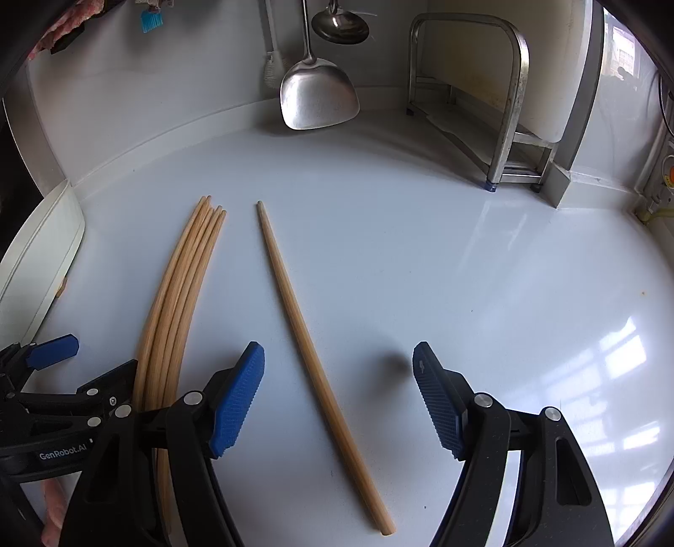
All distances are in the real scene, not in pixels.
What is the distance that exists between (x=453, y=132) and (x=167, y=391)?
0.339m

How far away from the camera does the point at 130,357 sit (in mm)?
131

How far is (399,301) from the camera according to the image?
0.473ft

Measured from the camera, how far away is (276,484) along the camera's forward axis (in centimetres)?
9.3

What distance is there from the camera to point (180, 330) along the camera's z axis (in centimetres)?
13.5

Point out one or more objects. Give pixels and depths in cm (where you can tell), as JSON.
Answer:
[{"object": "single chopstick", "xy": [303, 333], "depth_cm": 13.6}, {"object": "metal rack", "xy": [506, 105]}, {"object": "steel spatula", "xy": [316, 101], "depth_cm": 25.1}]

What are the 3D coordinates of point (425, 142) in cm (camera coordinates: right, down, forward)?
(10.3, -16.8, 25.7)

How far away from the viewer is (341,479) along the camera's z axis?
9.4cm

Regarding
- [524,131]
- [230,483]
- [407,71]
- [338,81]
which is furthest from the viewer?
[407,71]

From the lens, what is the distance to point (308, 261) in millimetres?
165

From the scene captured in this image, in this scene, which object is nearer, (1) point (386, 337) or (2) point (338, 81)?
(1) point (386, 337)

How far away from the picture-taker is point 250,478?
0.094m

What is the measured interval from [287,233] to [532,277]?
0.594 ft

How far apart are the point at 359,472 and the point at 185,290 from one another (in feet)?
0.487

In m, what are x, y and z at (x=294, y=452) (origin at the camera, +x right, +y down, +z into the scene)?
(-0.020, 0.078, 0.103)

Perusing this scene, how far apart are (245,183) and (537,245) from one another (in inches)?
10.55

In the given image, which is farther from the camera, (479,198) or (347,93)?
(347,93)

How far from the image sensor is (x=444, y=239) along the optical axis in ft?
0.555
